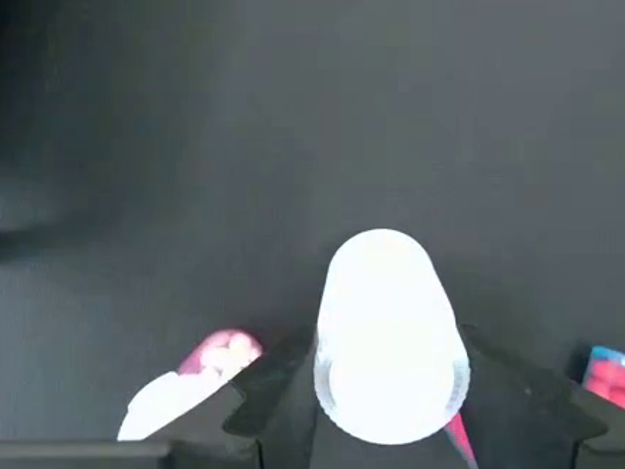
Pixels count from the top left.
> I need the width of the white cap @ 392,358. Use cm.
2.8
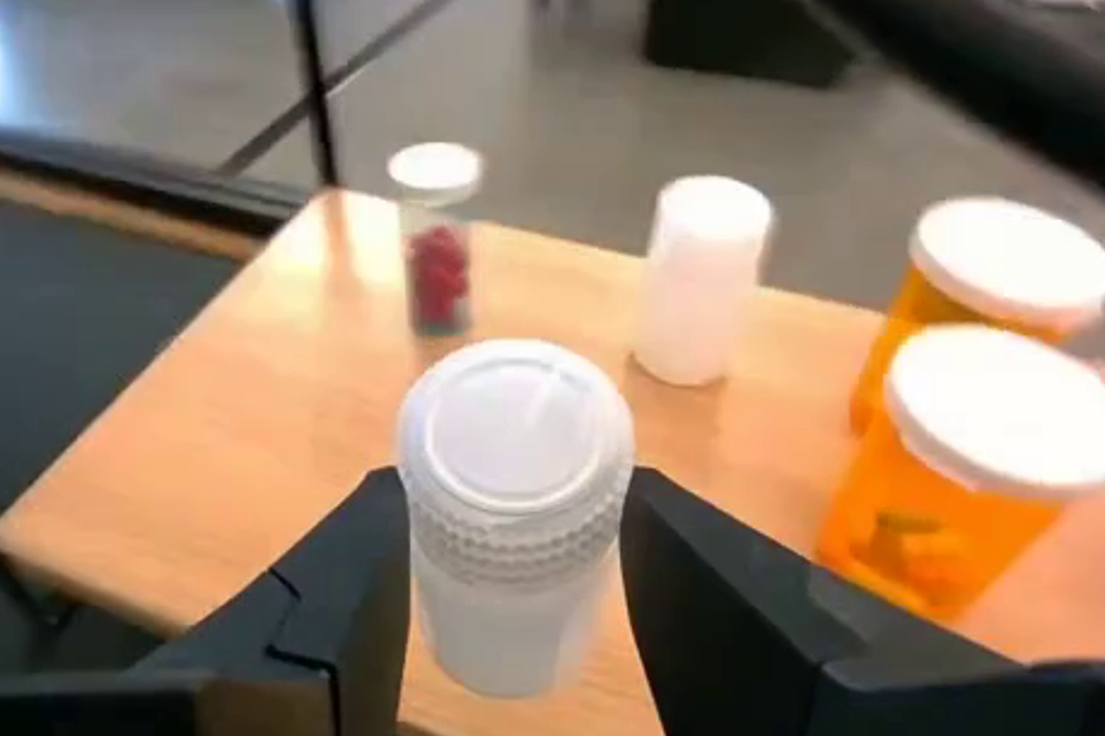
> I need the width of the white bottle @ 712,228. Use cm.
3.1
